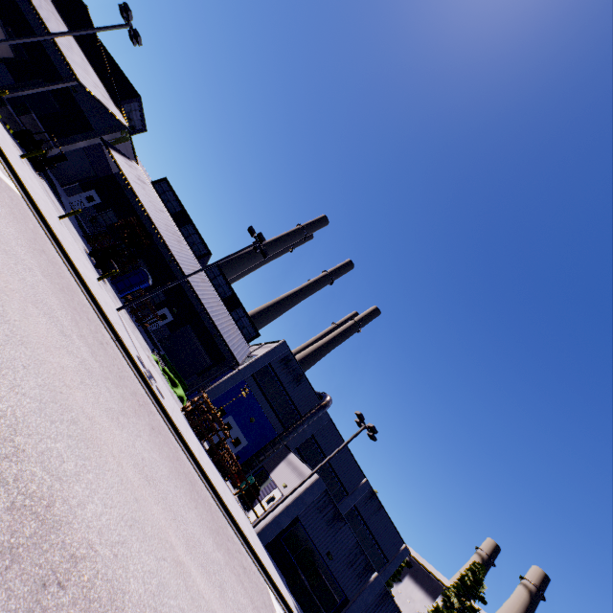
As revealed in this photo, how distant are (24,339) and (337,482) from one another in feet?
98.3

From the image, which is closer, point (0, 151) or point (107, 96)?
point (0, 151)

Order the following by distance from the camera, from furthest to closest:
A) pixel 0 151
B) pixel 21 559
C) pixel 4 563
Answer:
pixel 0 151 → pixel 21 559 → pixel 4 563

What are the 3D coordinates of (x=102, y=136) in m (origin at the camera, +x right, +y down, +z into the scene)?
(-18.25, -15.18, 27.36)

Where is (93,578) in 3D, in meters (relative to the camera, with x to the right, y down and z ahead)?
(-2.60, 3.33, 3.74)

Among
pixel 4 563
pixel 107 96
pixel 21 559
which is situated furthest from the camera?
pixel 107 96

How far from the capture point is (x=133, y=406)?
10.2 meters

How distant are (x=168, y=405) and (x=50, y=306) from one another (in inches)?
342

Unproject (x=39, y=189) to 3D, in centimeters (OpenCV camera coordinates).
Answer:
(-1488, -654, 1709)

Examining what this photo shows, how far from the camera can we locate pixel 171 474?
9766 mm

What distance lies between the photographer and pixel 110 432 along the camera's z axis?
22.9 ft

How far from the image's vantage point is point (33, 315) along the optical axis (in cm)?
670

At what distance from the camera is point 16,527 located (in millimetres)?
3135

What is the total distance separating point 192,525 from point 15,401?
6551 millimetres

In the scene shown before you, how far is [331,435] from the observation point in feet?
98.0

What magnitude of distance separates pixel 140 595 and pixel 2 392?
11.5 ft

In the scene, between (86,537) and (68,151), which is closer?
(86,537)

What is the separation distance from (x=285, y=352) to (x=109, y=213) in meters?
23.9

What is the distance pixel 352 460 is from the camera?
30.3 metres

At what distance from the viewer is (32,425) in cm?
437

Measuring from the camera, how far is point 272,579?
14.6 meters

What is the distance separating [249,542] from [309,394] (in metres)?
15.7

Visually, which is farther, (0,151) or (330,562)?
(330,562)
